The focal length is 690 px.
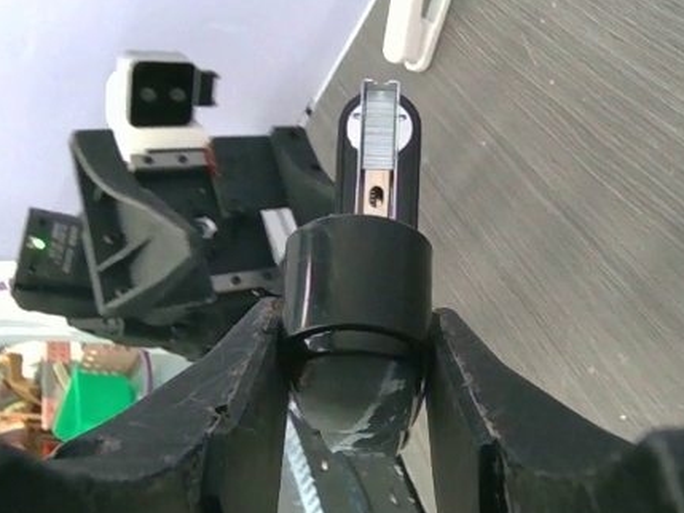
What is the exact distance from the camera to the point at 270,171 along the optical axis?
1.382ft

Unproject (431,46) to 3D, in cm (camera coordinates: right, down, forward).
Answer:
(8.1, -18.9, 61.4)

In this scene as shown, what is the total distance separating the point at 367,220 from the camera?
12.3 centimetres

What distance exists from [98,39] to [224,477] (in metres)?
0.771

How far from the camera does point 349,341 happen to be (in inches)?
4.54

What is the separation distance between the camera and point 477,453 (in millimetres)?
68

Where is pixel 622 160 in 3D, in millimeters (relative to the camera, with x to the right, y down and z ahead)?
(178, -61, 427)

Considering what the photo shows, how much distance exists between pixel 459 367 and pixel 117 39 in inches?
29.36

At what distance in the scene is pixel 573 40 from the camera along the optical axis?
0.482 meters

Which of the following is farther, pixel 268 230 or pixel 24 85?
pixel 24 85

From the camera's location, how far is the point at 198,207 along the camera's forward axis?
40.6 cm

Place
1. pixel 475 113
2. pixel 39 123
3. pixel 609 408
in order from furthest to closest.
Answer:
pixel 39 123 → pixel 475 113 → pixel 609 408

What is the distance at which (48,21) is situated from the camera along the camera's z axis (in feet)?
2.362

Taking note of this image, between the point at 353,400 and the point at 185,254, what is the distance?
19.0 cm

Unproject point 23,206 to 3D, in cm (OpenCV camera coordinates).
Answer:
(-38.7, -6.2, 85.4)

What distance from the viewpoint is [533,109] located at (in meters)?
0.500

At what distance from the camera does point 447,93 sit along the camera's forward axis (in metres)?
0.589

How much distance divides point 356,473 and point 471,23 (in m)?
0.396

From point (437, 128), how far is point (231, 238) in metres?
0.256

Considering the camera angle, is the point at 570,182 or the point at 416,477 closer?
the point at 570,182

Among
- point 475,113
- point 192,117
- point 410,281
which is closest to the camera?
point 410,281

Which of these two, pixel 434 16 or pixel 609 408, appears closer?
pixel 609 408

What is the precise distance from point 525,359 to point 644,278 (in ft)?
0.330
